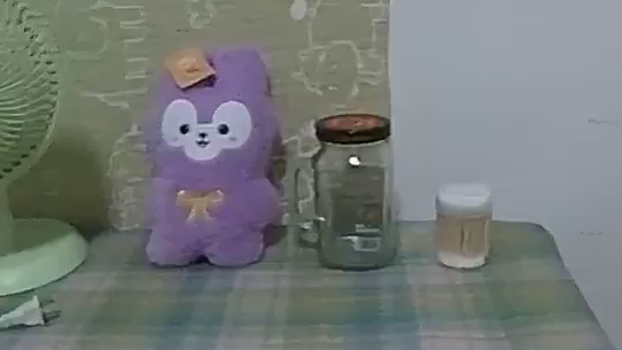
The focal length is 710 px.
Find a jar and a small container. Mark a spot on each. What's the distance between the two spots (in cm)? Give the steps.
Jar: at (355, 193), depth: about 66.7 cm
Small container: at (464, 227), depth: about 66.4 cm
Gap in the image plane: about 10.9 cm
Depth gap = 66.7 - 66.4 = 0.3 cm
Straight-line distance = sqrt(gap in the image plane^2 + depth gap^2) = sqrt(10.9^2 + 0.3^2) = 10.9 cm
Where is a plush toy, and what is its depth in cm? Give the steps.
Pixel: (205, 175)
Edge pixels: (208, 45), (215, 267)
Apparent size = sqrt((215 - 208)^2 + (267 - 45)^2) = 222 px
Physical size: about 22.9 cm
Depth = focal length * physical size / apparent size = 710 * 22.9 / 222 = 73.2 cm
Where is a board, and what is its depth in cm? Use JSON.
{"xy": [327, 38], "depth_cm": 73.4}
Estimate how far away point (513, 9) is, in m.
0.716
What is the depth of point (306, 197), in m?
0.777
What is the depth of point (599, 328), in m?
0.551
